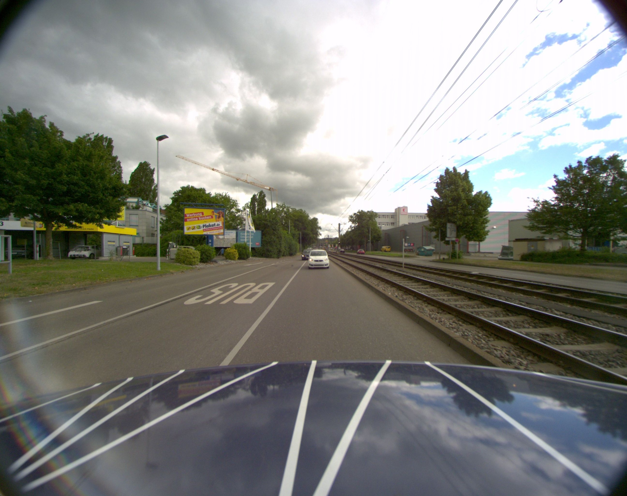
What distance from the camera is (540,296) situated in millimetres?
7314

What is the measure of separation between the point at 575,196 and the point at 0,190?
3643 cm

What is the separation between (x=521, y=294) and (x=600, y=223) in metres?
18.3

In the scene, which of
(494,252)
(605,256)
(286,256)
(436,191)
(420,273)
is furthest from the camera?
(494,252)

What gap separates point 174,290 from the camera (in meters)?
9.38

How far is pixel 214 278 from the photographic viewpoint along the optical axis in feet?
41.6

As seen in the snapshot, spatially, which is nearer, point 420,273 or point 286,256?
point 420,273

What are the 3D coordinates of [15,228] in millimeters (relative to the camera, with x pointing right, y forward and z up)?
(-27484, 20190, 2040)

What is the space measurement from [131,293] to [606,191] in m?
33.6

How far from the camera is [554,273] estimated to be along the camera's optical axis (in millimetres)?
14640

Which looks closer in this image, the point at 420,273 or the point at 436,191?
the point at 420,273

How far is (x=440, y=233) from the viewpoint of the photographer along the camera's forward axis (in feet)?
95.4

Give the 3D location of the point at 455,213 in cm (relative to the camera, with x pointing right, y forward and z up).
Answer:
(1687, 2640, 438)

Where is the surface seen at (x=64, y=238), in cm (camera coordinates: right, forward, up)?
(-2655, 2336, 122)

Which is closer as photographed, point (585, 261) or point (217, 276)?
point (217, 276)

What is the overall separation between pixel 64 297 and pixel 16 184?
810 centimetres

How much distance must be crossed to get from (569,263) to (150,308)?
28.8 m

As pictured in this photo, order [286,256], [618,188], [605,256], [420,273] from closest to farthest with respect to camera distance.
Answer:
[420,273]
[618,188]
[605,256]
[286,256]

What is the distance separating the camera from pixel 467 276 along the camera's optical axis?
11648mm

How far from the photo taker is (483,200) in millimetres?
25299

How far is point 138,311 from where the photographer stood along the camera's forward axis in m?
6.31

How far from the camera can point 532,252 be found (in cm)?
2279

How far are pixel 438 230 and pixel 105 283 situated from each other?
3307 cm
